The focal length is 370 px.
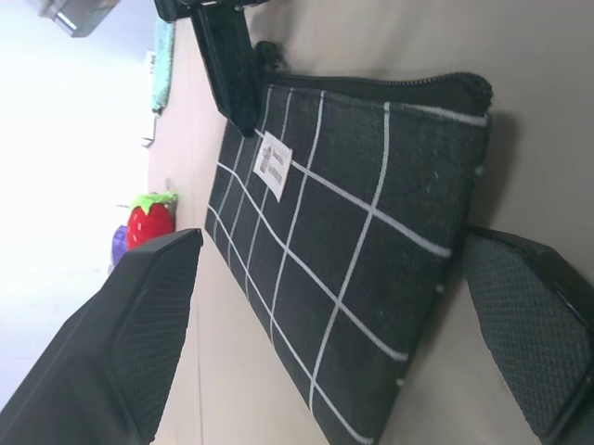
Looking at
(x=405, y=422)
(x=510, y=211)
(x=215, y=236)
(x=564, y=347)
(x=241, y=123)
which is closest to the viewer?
(x=564, y=347)

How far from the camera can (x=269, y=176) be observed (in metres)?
0.187

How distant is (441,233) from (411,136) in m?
0.028

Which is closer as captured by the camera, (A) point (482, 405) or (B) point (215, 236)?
(A) point (482, 405)

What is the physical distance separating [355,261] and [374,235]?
0.52 inches

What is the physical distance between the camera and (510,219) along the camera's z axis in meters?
0.086

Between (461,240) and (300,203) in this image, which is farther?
(300,203)

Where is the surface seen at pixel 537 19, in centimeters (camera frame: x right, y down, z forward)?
(5.7, -4.8, 8.5)

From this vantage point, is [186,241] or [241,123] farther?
[241,123]

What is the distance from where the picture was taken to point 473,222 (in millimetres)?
93

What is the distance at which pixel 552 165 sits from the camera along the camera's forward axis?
0.261ft

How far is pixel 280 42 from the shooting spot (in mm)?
214

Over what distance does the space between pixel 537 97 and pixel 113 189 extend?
30.40 inches

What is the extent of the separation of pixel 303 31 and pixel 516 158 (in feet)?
0.467

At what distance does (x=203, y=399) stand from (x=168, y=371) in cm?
24.9

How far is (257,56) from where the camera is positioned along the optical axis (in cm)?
21.0

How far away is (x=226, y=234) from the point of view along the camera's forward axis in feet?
0.795

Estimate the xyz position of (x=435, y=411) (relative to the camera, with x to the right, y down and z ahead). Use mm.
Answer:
(39, 53, 101)

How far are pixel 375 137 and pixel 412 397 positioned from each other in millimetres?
80

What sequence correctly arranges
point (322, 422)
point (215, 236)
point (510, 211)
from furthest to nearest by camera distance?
point (215, 236), point (322, 422), point (510, 211)

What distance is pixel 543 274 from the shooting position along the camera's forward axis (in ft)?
0.221

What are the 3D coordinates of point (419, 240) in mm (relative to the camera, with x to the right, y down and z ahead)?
(34, 5, 100)

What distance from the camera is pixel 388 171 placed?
109 millimetres
